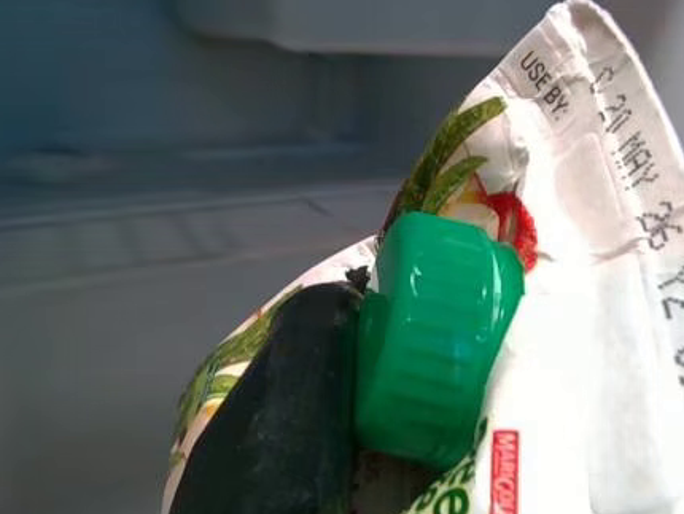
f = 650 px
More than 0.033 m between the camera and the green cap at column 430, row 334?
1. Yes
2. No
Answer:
1. Yes
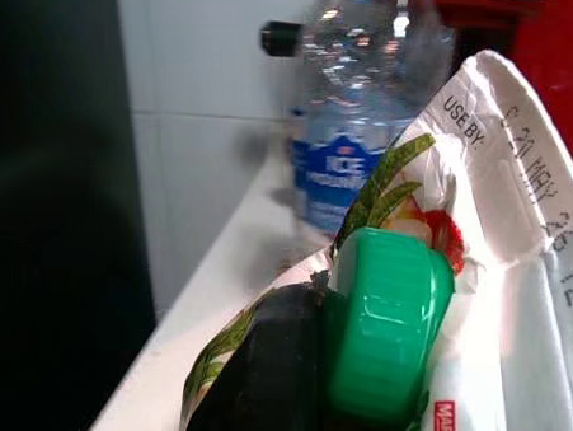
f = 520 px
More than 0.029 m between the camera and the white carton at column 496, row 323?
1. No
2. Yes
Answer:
2. Yes
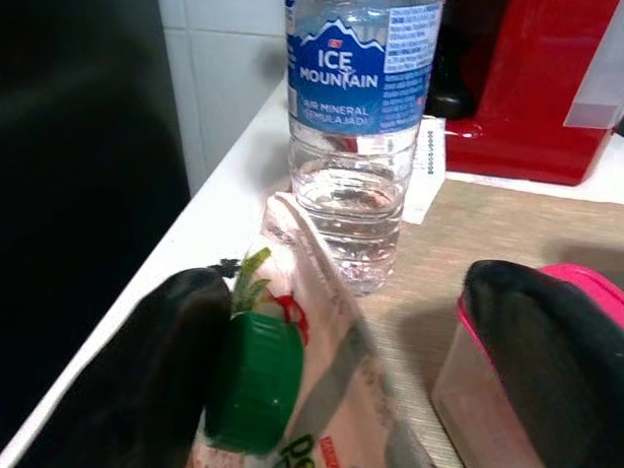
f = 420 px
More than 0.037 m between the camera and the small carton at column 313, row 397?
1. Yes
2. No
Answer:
1. Yes
